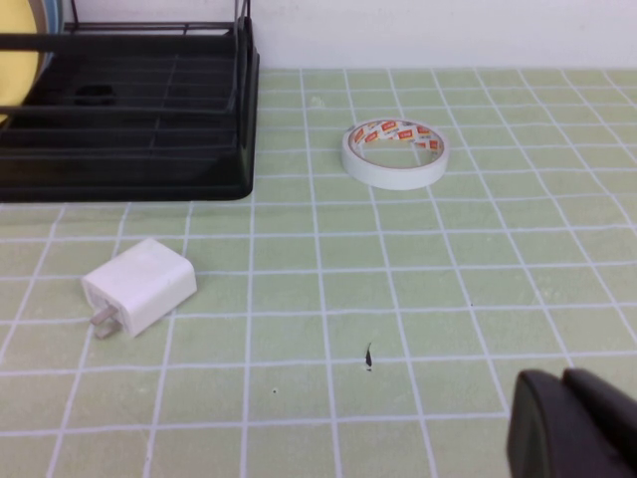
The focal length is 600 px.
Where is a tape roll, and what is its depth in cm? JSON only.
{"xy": [370, 173], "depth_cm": 50.0}
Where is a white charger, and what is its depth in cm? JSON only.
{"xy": [131, 291], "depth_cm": 36.4}
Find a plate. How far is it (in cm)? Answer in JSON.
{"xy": [18, 65], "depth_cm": 47.6}
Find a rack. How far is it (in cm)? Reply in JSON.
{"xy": [140, 110], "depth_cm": 46.6}
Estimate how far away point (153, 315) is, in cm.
37.3
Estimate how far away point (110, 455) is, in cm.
31.4
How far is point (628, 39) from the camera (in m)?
0.686
